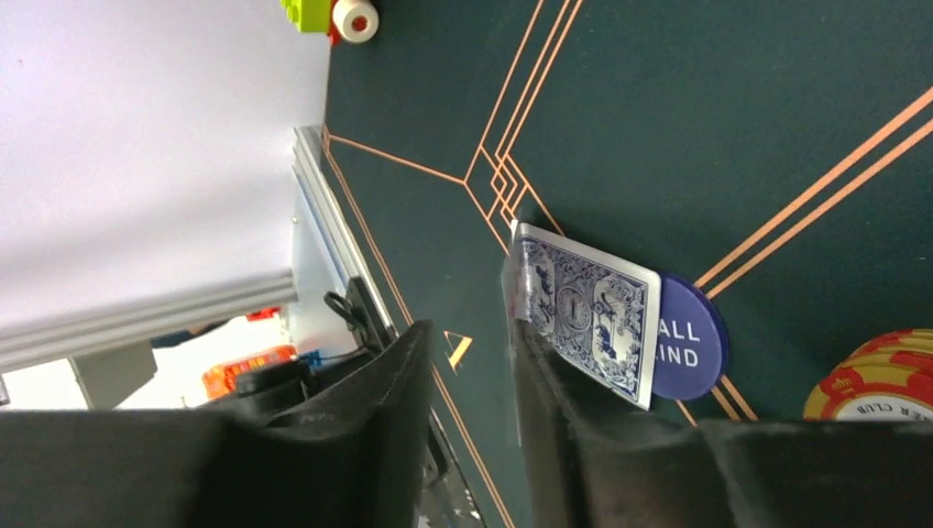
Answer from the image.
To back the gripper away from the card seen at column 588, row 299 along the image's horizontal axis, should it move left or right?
left
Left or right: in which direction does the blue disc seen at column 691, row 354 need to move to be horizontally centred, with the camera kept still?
left
